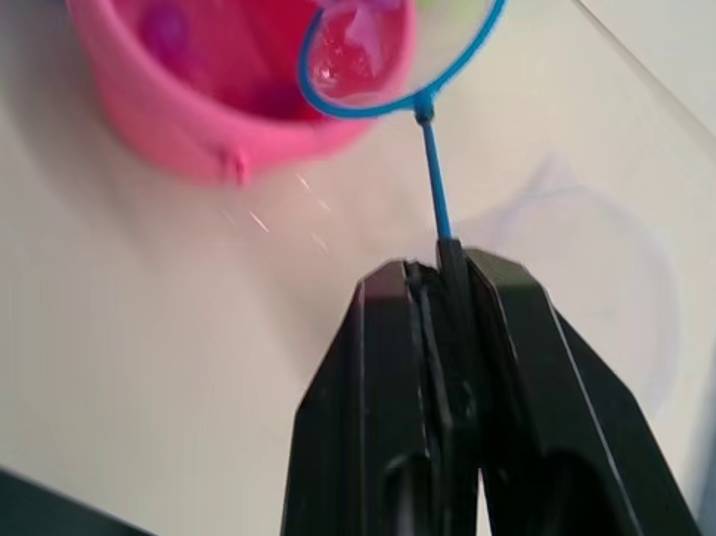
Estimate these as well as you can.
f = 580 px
lens-to-pixel (101, 176) distance (millimeters):
233
range to pixel (167, 519) (millimeters):
221
further back: pixel (256, 241) or pixel (321, 145):
pixel (256, 241)
depth to pixel (76, 121) (millimeters):
231
